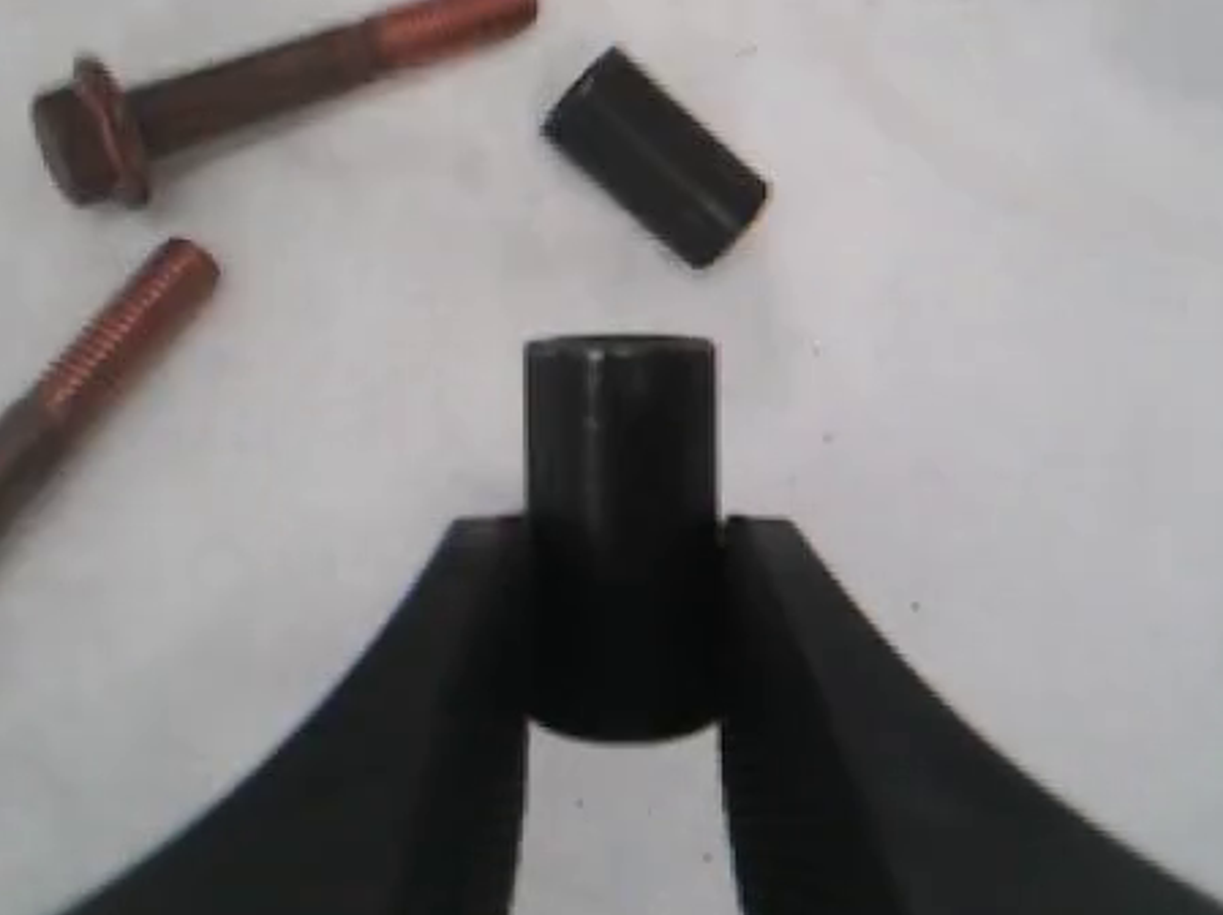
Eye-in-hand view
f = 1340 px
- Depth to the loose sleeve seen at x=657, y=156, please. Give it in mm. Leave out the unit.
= 213
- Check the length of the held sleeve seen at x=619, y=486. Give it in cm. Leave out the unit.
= 3.2
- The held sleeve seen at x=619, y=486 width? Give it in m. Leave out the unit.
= 0.015
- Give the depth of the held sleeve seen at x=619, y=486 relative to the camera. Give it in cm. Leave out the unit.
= 10.6
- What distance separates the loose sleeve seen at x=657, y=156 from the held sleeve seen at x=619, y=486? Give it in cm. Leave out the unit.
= 11.3
